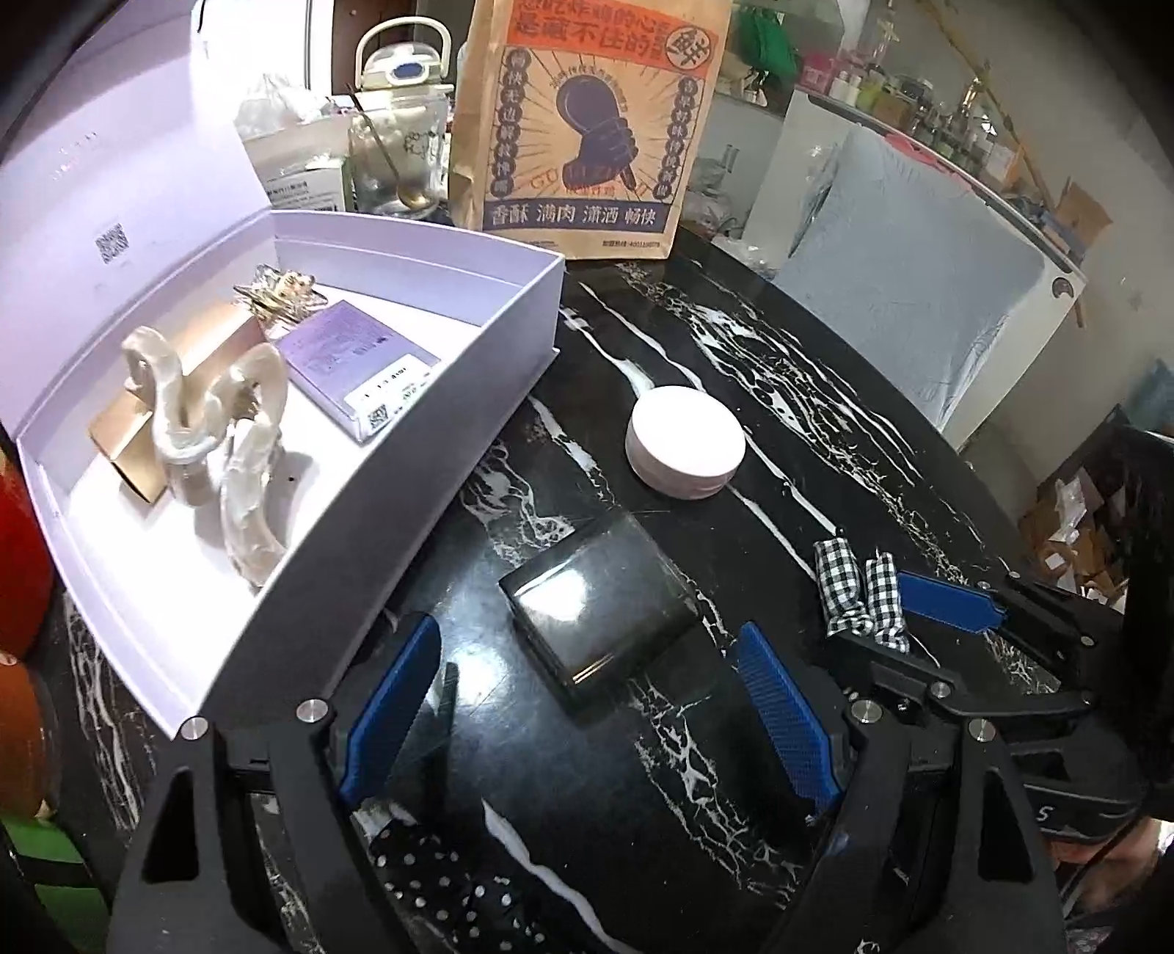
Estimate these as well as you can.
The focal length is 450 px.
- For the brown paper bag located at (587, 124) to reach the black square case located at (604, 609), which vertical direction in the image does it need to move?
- down
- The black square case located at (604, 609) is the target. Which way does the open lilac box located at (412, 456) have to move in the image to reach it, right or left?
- right
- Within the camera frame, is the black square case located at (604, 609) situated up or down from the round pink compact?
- down
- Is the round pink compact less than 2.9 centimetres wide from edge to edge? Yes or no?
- no
